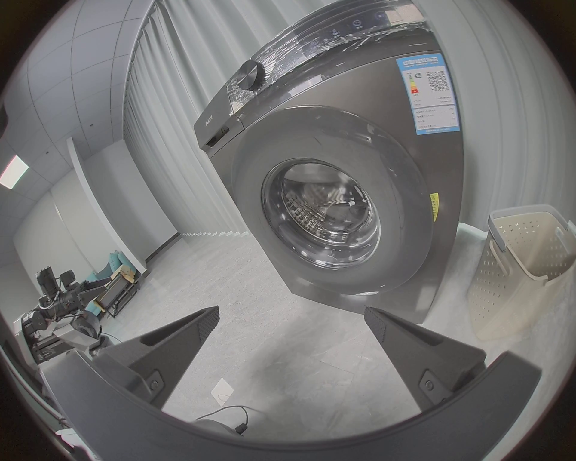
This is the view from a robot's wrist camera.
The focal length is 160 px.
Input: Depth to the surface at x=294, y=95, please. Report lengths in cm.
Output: 20.9 cm.
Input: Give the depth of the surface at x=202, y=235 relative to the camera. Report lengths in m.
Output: 2.536 m.
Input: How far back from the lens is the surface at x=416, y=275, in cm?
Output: 29.8 cm.
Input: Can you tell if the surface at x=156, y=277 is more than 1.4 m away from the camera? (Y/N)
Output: Y.
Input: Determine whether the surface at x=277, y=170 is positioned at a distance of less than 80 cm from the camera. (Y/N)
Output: Y.
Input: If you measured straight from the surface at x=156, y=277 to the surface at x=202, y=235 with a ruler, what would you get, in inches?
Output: 41.0 in.
